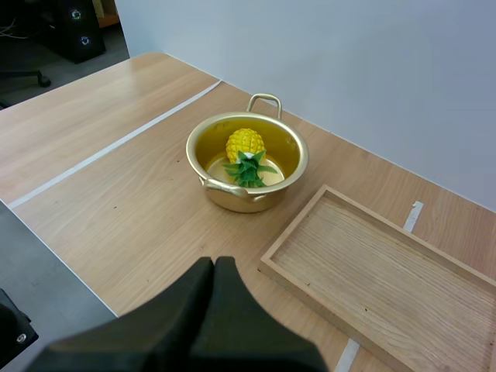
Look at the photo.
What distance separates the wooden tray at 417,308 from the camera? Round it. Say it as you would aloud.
thirty-four centimetres
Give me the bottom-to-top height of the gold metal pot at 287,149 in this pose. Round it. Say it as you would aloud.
nine centimetres
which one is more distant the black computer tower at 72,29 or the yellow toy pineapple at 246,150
the black computer tower
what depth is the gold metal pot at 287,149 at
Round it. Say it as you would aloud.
forty-six centimetres
